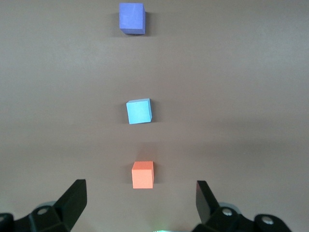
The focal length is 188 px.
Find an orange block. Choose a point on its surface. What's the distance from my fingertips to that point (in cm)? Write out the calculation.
Where the fingertips would meet: at (143, 184), depth ≈ 16.4 cm
Orange block: at (143, 174), depth ≈ 56.3 cm
Ahead = object depth - fingertip depth = 56.3 - 16.4 = 39.9 cm
Right of the fingertips ≈ -2.7 cm
Down from the fingertips ≈ 11.3 cm
Straight-line distance = sqrt(ahead^2 + right^2 + down^2) = sqrt(39.9^2 + (-2.7)^2 + 11.3^2) = 41.6 cm
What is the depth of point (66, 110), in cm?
58.8
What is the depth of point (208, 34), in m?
0.524
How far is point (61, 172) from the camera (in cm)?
63.5
